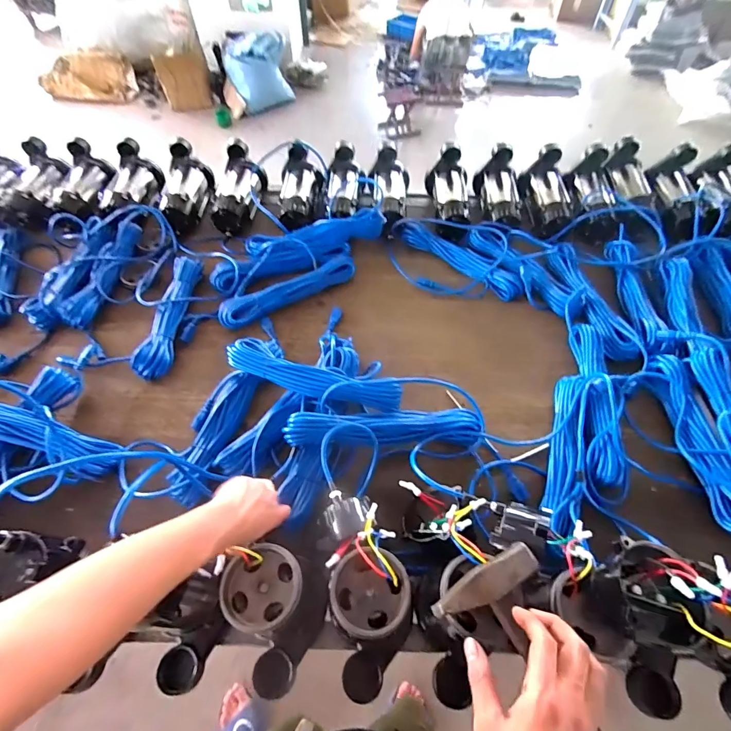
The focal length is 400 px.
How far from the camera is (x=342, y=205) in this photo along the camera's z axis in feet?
3.578

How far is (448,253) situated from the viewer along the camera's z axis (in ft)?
3.503

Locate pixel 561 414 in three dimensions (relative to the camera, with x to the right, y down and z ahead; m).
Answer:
(0.377, 0.095, 0.773)

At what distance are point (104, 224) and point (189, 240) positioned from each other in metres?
0.208

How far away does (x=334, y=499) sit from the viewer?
0.595 m

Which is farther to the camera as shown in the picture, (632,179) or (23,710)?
(632,179)

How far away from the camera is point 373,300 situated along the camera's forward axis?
0.982 m

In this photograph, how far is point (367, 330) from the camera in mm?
933

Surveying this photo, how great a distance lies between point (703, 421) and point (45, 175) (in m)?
1.795

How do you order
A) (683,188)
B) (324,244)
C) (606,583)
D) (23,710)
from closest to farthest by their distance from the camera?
1. (23,710)
2. (606,583)
3. (324,244)
4. (683,188)

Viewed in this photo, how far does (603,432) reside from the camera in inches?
28.61

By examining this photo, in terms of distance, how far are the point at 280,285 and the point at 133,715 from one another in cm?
128.7

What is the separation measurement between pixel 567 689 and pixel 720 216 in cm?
121.8

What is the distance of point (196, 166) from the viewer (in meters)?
1.202

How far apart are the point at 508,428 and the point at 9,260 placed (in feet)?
4.208

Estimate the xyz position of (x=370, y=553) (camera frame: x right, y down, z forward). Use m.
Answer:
(0.006, 0.224, 0.478)

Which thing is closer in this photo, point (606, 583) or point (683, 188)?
point (606, 583)

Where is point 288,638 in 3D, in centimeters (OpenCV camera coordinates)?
(-10.9, 38.5, 56.6)

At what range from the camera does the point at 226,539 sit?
1.469 feet

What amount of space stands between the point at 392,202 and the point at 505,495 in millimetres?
777

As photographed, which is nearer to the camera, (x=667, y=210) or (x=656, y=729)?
(x=667, y=210)

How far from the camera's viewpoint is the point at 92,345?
2.844 feet

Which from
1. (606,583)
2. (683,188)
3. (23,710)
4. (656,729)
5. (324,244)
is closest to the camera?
(23,710)
